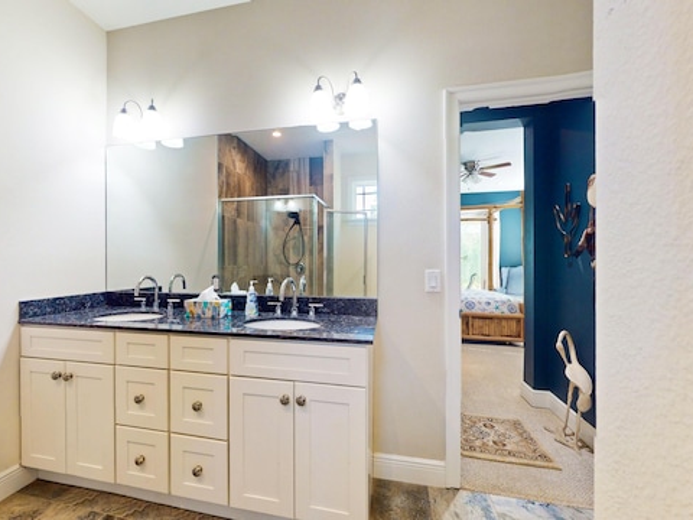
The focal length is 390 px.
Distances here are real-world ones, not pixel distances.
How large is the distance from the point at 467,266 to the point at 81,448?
6.86 metres

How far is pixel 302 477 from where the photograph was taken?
5.30 ft

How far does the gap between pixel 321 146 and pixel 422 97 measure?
1.96 ft

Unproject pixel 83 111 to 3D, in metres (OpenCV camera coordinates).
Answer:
(-1.64, -0.92, 2.25)

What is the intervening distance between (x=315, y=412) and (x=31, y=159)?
196 cm

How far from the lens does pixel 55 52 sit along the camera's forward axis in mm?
2052

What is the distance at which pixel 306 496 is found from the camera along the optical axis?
1614mm

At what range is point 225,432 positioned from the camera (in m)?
1.66

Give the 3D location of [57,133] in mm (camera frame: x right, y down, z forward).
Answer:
(-1664, -725, 2064)

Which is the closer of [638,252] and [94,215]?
[638,252]

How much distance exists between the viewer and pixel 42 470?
1.89m

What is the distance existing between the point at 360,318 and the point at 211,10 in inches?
81.4

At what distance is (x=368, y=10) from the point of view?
7.06 ft

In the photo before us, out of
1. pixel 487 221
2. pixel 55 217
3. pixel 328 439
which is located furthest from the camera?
pixel 487 221

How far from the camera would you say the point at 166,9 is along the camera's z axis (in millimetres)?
2278

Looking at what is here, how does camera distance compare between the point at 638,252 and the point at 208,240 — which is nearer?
the point at 638,252

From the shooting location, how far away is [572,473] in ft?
7.39

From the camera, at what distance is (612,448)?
17.0 inches

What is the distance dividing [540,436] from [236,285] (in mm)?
2207

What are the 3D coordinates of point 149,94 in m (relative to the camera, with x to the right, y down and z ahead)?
(-1.29, -1.08, 2.41)

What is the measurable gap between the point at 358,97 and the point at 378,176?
0.44 meters

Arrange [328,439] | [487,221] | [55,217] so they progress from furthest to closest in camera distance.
1. [487,221]
2. [55,217]
3. [328,439]

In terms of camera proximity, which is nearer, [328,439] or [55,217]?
[328,439]
